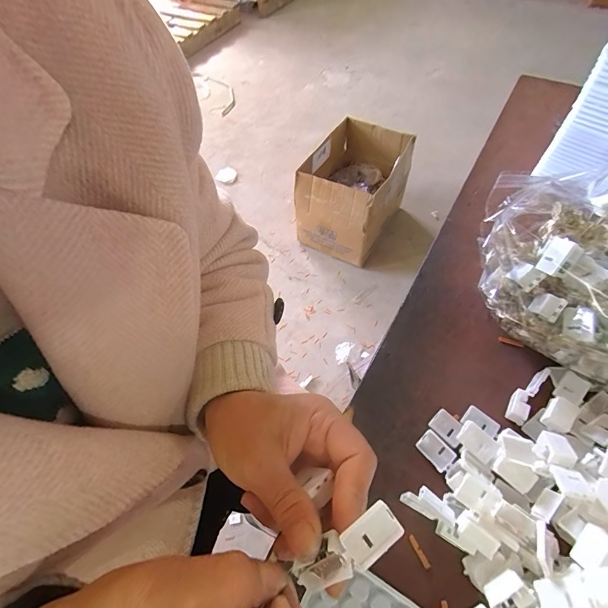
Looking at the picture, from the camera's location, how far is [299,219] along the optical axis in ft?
4.120

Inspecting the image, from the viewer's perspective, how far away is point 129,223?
19.9cm

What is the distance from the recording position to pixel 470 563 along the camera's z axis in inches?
9.66

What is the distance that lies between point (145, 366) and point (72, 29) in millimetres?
177

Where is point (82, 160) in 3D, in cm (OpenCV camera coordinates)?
(-12.0, -7.8, 19.4)

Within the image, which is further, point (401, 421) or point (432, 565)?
point (401, 421)

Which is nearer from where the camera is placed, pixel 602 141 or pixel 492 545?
pixel 492 545

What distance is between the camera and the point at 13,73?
0.160m

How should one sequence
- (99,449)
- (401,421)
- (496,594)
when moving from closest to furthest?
(99,449)
(496,594)
(401,421)

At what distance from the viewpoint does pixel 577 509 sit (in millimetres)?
247

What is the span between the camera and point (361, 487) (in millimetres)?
186

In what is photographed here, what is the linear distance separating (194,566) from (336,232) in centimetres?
111.4

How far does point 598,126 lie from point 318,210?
86.3 centimetres

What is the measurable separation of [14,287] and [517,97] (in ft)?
2.315

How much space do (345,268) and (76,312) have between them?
45.11 inches

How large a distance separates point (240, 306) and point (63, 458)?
0.168m

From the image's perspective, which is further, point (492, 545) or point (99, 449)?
point (492, 545)

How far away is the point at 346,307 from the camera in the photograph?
47.80 inches

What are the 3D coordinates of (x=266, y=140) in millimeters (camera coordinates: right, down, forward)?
(-182, -800, 1753)

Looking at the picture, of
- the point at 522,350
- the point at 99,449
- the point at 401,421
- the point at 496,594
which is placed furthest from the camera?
the point at 522,350

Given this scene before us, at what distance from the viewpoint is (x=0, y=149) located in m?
0.139

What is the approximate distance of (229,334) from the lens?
0.932 feet

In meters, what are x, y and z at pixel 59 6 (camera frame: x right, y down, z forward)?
(-0.116, -0.141, 0.170)
